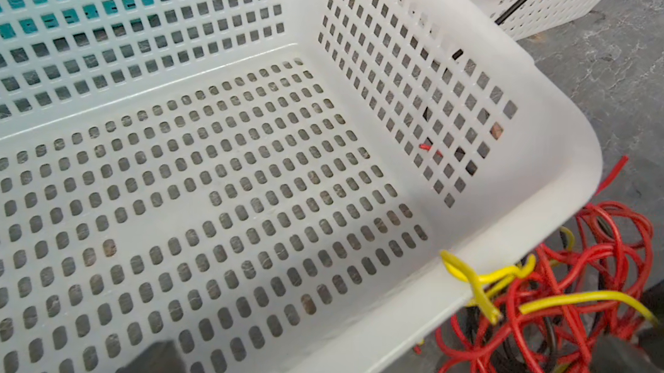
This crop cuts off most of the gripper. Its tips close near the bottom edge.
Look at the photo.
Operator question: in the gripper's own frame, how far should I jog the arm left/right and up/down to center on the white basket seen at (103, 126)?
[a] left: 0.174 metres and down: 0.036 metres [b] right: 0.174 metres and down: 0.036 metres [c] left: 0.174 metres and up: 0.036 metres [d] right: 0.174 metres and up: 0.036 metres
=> [a] left: 0.174 metres and down: 0.036 metres
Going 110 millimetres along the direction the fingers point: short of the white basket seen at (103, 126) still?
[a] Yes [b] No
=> [a] Yes
